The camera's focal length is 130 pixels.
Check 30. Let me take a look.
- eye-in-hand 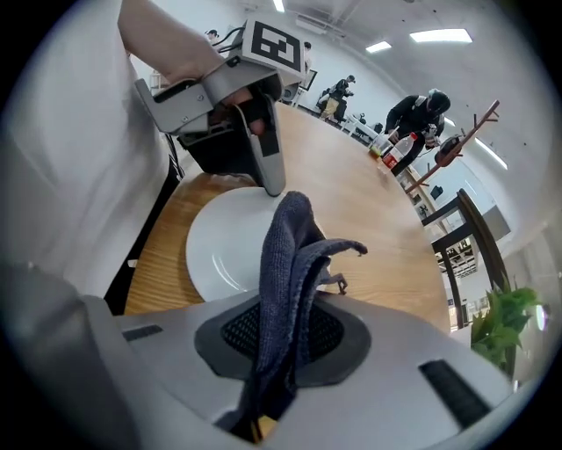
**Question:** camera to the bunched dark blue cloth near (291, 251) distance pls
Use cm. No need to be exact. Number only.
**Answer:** 9

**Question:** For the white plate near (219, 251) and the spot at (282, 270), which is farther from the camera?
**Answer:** white plate near (219, 251)

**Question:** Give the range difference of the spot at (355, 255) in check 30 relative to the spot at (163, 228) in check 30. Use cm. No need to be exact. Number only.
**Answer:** 7

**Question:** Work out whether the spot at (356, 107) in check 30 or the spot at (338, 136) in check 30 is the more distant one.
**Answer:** spot at (356, 107) in check 30

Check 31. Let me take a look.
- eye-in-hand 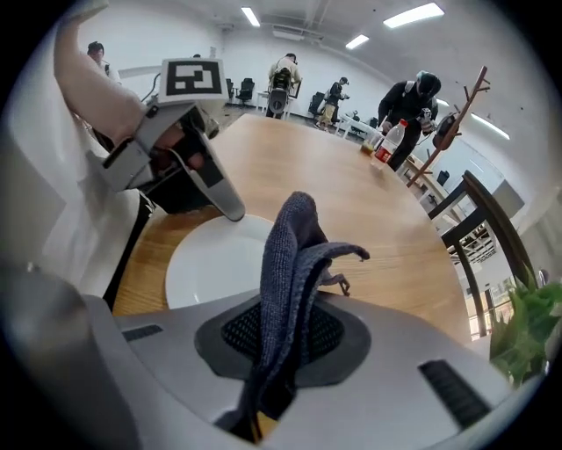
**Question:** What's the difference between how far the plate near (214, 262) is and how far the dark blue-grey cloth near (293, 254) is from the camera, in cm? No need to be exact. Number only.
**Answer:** 5

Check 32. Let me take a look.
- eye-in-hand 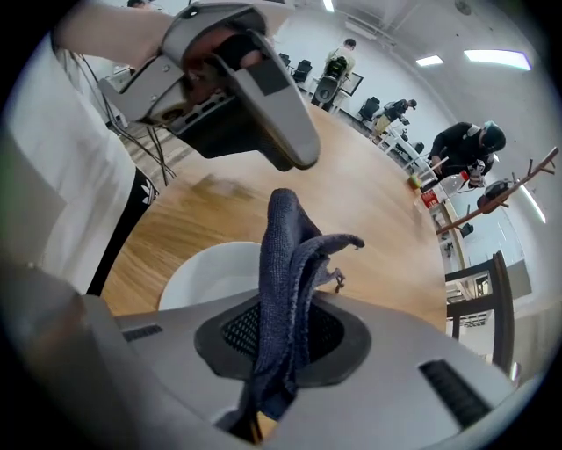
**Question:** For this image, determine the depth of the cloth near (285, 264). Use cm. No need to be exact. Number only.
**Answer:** 8

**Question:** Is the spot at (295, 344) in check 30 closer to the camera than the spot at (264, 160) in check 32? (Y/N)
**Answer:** Y

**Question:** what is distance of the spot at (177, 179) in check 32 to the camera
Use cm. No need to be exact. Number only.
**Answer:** 14

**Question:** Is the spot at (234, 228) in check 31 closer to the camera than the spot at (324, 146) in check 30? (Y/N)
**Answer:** Y

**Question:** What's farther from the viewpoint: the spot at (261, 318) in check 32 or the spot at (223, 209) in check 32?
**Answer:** spot at (223, 209) in check 32

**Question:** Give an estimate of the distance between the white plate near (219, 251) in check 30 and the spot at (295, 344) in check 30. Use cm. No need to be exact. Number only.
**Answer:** 10

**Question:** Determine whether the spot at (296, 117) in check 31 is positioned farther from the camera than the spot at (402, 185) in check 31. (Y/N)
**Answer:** Y

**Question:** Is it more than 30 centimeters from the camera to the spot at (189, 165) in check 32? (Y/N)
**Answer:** N

